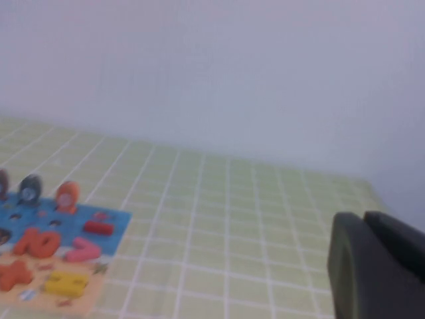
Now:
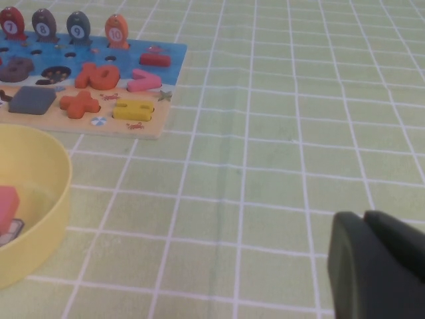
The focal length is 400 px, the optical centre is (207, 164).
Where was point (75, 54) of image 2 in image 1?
[20, 216]
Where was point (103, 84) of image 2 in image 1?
[41, 252]
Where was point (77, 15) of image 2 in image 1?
[32, 179]
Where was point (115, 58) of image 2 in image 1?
[59, 223]
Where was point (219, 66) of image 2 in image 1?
[158, 237]
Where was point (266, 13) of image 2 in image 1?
[207, 186]
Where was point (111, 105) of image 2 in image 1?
[44, 277]
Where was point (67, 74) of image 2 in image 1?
[7, 238]
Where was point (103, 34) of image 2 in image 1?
[54, 196]
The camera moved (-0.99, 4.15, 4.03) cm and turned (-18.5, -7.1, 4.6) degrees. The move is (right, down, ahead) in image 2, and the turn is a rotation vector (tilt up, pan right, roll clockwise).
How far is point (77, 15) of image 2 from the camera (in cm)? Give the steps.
In image 1: (32, 179)
Lens distortion: small
Corrected for the turn = (32, 179) rotated by (18.5, 7.1, -4.6) degrees = (80, 61)
Shift in y = 61 - 15 = 46 px
Pixels from centre = 61 - 164 = -103 px
Depth = (focal length × move down - pixels from centre × move ahead) / shift = (400 × 4.15 - (-103) × 4.03) / 46 = (1660 - (-415.09)) / 46 = 2075.09 / 46 = 45.1 cm
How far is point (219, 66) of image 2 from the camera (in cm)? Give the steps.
In image 1: (158, 237)
Lens distortion: small
Corrected for the turn = (158, 237) rotated by (18.5, 7.1, -4.6) degrees = (209, 108)
Shift in y = 108 - 66 = 42 px
Pixels from centre = 108 - 164 = -56 px
Depth = (focal length × move down - pixels from centre × move ahead) / shift = (400 × 4.15 - (-56) × 4.03) / 42 = (1660 - (-225.68)) / 42 = 1885.68 / 42 = 44.9 cm
